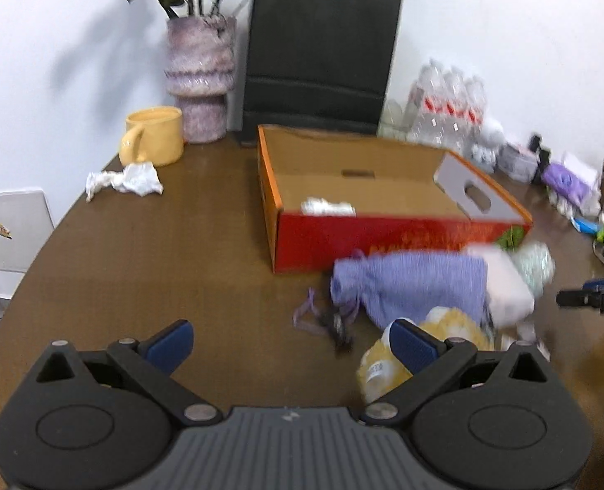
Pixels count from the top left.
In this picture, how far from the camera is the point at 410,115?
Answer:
Roughly 628 millimetres.
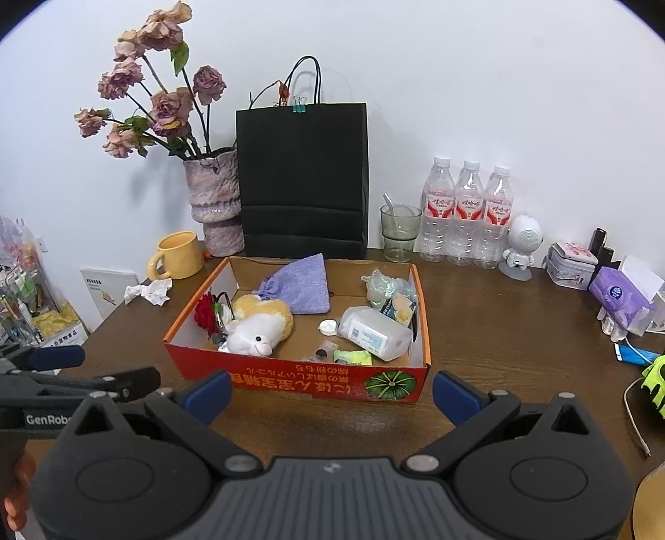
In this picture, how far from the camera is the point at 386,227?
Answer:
Roughly 616 millimetres.
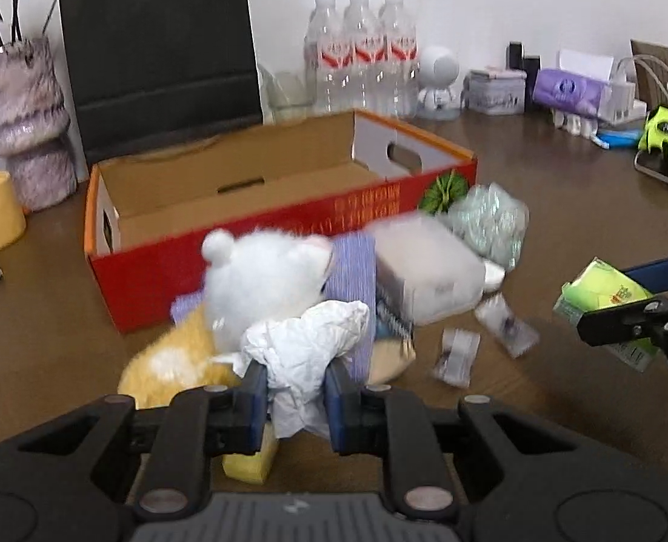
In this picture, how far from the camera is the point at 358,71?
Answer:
Roughly 697 millimetres.
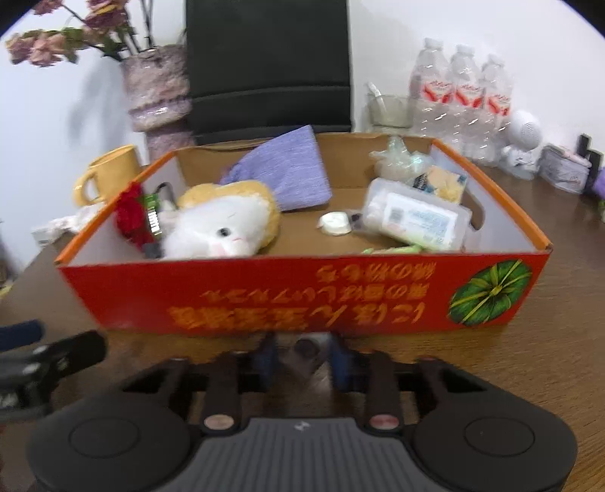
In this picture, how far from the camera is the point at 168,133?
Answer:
Roughly 416 millimetres.
